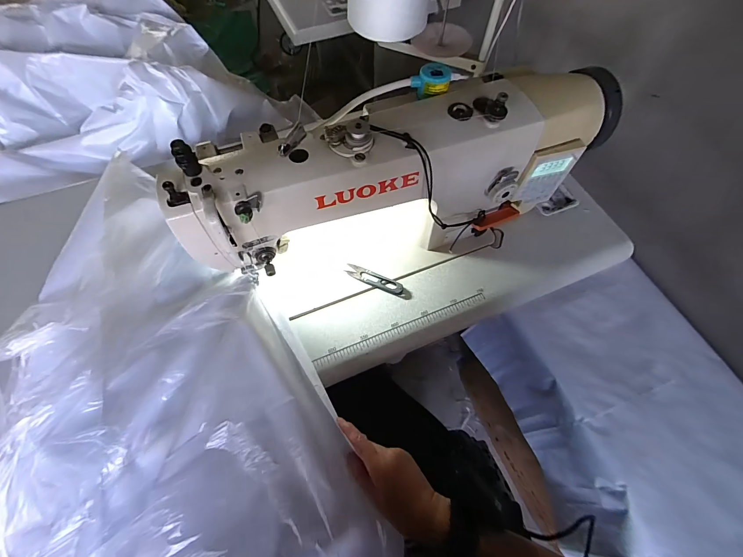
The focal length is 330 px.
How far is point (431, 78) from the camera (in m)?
0.410
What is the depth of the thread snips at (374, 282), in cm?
52.8
